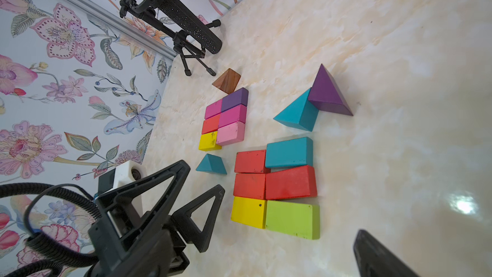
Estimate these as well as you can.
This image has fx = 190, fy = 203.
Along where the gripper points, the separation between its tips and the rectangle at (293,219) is 75mm.
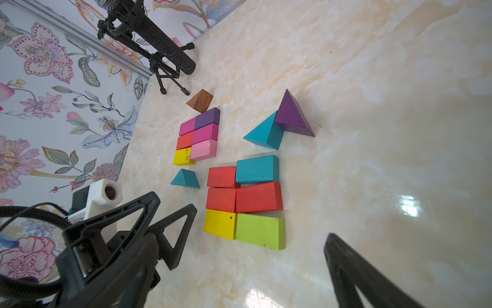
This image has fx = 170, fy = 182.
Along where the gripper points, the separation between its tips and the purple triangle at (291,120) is 146mm.
